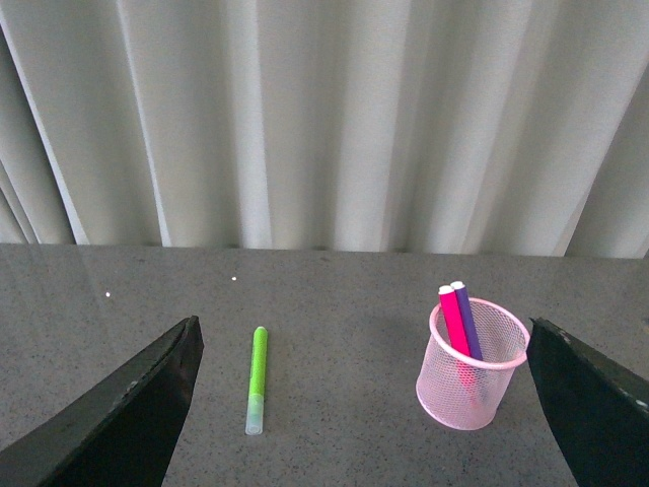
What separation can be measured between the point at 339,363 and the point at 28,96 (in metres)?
0.496

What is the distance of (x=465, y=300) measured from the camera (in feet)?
1.240

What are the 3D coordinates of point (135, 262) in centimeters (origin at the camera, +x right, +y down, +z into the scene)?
(-28.7, 1.9, 61.1)

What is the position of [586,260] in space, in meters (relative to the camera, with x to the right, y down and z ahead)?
(0.441, 0.018, 0.674)

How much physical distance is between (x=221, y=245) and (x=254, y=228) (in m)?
0.083

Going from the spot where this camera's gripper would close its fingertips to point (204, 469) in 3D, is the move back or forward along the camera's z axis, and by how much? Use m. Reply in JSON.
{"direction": "forward", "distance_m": 0.245}

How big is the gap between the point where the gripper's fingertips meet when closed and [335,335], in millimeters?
401

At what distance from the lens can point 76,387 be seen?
16.31 inches

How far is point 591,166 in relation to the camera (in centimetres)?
57.8

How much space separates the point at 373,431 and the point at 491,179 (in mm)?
410

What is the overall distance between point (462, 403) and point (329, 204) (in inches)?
14.55

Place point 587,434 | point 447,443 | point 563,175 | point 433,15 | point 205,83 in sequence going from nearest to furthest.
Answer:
1. point 587,434
2. point 447,443
3. point 433,15
4. point 205,83
5. point 563,175

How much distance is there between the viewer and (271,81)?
19.73 inches

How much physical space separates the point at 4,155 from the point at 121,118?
0.162 m

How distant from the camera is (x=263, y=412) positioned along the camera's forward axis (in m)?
0.397

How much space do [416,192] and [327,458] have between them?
1.415 feet

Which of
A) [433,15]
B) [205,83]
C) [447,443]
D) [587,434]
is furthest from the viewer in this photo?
[205,83]

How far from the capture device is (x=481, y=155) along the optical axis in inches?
22.24

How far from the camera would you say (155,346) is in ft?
0.278

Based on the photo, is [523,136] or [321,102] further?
[523,136]

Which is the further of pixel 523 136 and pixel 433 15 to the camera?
pixel 523 136

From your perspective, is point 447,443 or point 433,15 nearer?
point 447,443

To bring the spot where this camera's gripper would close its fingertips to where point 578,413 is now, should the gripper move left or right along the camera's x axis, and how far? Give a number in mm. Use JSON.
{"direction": "right", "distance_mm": 43}

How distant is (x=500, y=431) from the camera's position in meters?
0.389

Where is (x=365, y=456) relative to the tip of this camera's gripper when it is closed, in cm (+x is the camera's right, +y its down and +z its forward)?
(2.8, 16.6, 26.3)

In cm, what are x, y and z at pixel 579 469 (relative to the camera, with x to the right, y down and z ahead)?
(5.3, 4.5, 8.3)

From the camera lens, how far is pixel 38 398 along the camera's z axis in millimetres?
401
